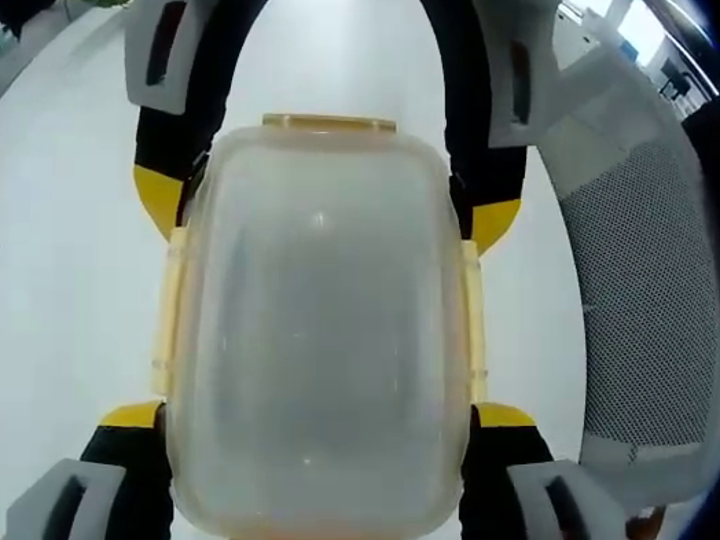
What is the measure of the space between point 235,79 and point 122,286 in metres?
0.218

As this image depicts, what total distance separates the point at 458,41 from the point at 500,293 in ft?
0.532

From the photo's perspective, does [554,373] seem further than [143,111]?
Yes

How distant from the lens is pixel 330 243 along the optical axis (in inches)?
6.81

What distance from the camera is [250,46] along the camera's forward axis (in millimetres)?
246

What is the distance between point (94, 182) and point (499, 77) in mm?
294

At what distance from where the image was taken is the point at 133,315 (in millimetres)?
143

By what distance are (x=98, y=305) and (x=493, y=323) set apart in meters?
0.273

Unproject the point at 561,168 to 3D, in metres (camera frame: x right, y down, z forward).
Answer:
(0.233, -0.113, 0.258)

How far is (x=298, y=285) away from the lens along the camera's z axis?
0.165m

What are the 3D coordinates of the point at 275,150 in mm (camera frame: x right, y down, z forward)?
(-54, -78, 173)

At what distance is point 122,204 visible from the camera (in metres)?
0.165

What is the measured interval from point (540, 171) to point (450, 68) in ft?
0.740

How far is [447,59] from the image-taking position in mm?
75

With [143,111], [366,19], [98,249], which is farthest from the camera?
[366,19]

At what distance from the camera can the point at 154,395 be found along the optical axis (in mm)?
126

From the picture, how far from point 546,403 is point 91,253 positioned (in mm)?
357

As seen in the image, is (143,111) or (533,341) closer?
(143,111)

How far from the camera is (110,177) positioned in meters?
0.170

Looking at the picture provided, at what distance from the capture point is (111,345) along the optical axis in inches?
5.27

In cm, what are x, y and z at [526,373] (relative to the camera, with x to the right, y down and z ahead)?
(11.8, 7.0, 16.9)

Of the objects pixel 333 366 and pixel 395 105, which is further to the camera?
pixel 395 105

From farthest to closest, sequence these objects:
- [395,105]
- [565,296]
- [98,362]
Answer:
[395,105] > [565,296] > [98,362]
